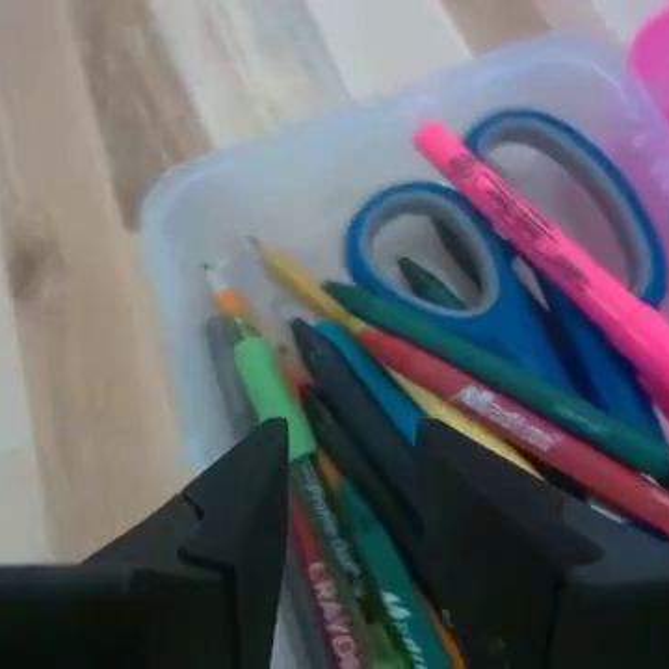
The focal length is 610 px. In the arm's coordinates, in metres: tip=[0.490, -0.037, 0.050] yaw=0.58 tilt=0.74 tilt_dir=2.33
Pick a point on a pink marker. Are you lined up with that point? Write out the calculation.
Pink marker: pixel (591, 279)
Spot straight below the gripper: (366, 478)
Gap right in the picture ≈ 0.055 m
Gap up in the picture ≈ 0.042 m
Picture right, in the arm's axes = (cos(yaw), sin(yaw)) = (cos(0.58), sin(0.58)) = (0.836, 0.548)
Picture up, in the arm's axes = (-sin(yaw), cos(yaw)) = (-0.548, 0.836)
Move = gap right * picture right + gap up * picture up = 0.055 * (0.836, 0.548) + 0.042 * (-0.548, 0.836) = (0.023, 0.065) m
Target = tip + move = (0.490, -0.037) + (0.023, 0.065) = (0.513, 0.028) m
Length of the move = sqrt(0.023^2 + 0.065^2) = 0.069 m
Lined up (within 0.02 m)? 0.069 >= 0.02, so no
